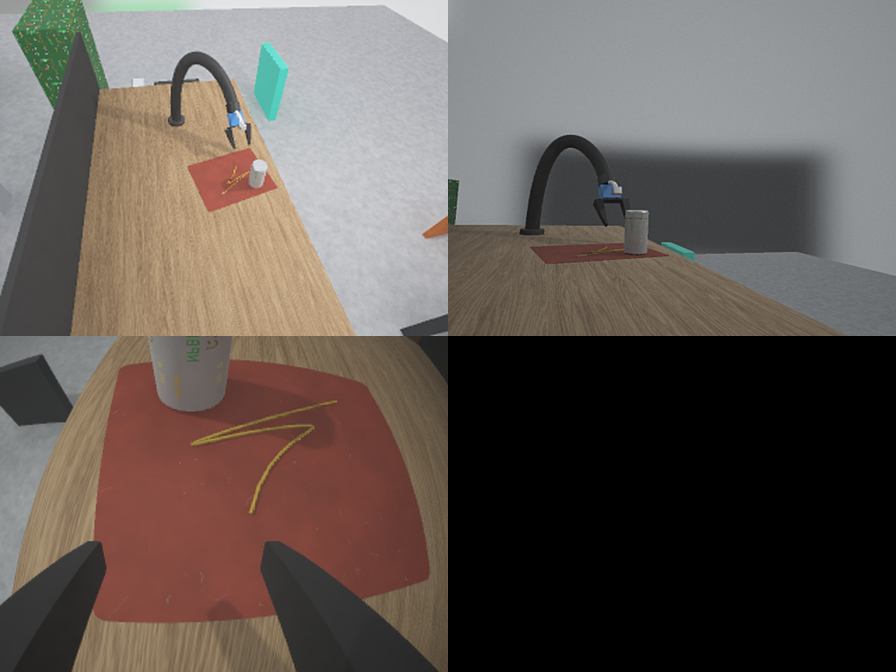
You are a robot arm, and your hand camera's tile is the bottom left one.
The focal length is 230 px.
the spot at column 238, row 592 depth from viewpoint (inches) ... 6.0
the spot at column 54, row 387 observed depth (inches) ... 34.6
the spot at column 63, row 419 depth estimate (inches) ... 43.5
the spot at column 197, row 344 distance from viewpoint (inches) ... 5.3
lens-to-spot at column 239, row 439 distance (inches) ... 7.8
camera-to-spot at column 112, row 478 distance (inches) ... 6.7
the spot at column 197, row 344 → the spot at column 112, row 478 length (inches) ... 4.8
